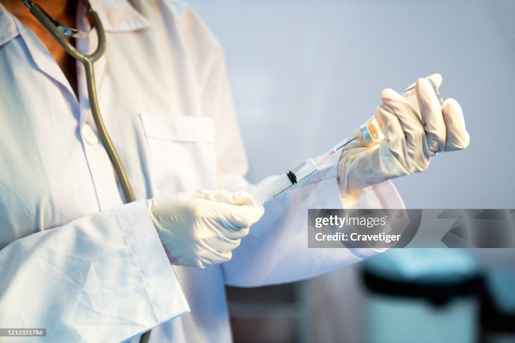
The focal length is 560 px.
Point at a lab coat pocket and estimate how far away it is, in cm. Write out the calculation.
Position in the image: (179, 152)
Edges: (167, 115), (192, 188)
Apparent size = sqrt((192 - 167)^2 + (188 - 115)^2) = 77 px
True size: about 8.4 cm
Depth = focal length * true size / apparent size = 560 * 8.4 / 77 = 61.1 cm
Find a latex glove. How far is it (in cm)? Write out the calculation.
Position in the image: (403, 138)
Edges: (340, 186), (455, 101)
Apparent size = sqrt((455 - 340)^2 + (186 - 101)^2) = 143 px
True size: about 13.1 cm
Depth = focal length * true size / apparent size = 560 * 13.1 / 143 = 51.3 cm
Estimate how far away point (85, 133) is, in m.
0.552
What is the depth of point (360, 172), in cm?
55.5
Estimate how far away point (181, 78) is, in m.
0.648
